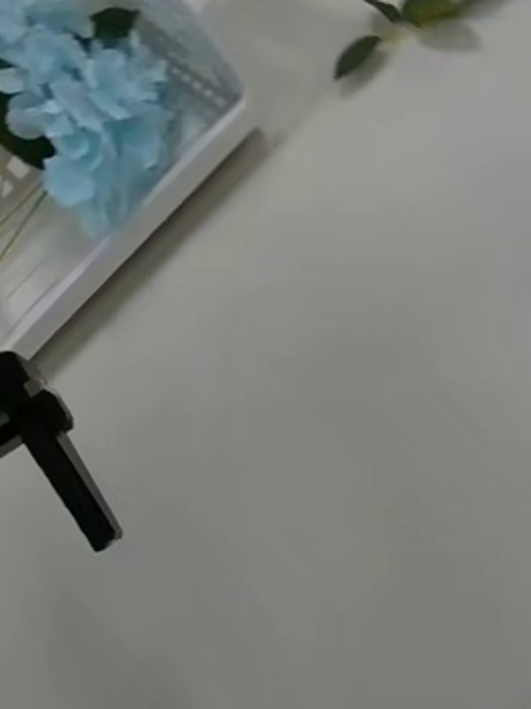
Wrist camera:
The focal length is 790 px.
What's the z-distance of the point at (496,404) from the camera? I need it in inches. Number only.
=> 15.6
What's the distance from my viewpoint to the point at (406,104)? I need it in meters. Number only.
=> 0.552
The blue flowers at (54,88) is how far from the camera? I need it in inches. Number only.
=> 22.4
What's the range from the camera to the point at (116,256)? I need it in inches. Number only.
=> 23.8
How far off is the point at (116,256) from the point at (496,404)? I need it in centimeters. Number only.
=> 32.6
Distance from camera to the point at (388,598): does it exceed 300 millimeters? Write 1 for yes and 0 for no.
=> 1
